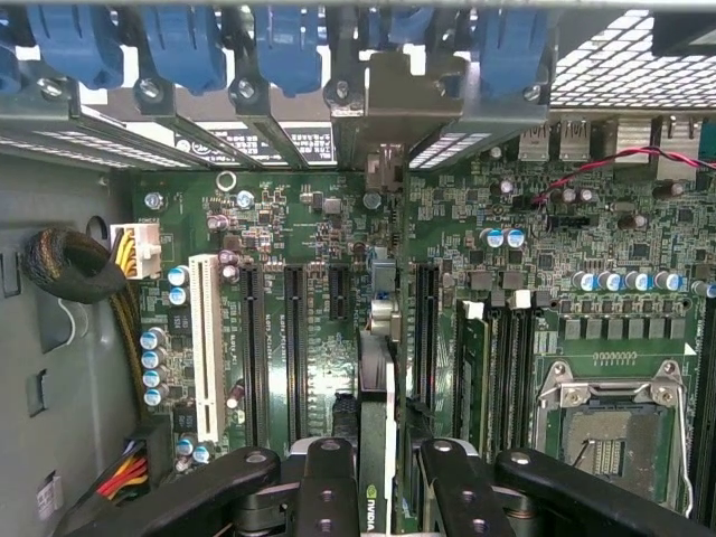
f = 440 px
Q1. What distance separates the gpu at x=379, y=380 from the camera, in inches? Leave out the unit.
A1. 5.6

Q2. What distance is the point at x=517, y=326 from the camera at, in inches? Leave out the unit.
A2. 8.3

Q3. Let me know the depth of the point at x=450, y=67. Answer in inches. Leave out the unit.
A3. 3.6

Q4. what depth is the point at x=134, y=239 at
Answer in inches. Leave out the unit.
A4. 7.1

